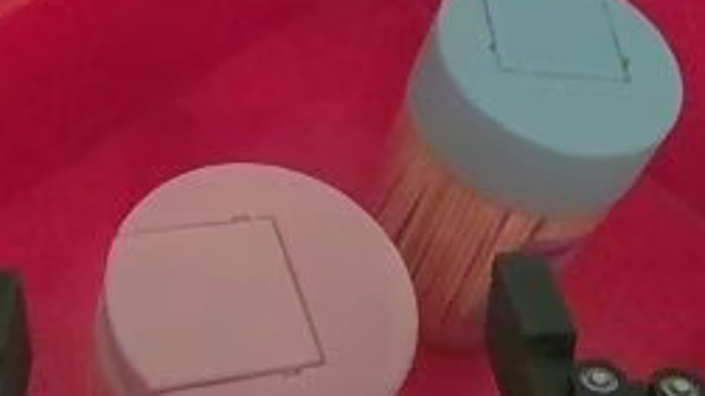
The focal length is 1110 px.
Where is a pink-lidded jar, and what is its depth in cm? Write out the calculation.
Position in the image: (257, 307)
Opposite edges: (97, 345), (407, 378)
Apparent size = sqrt((407 - 97)**2 + (378 - 345)**2) = 312 px
Physical size ~ 4.5 cm
Distance = focal length * physical size / apparent size = 1110 * 4.5 / 312 = 16.0 cm
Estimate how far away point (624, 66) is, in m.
0.209
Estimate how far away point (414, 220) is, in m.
0.227
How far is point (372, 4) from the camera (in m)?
0.316
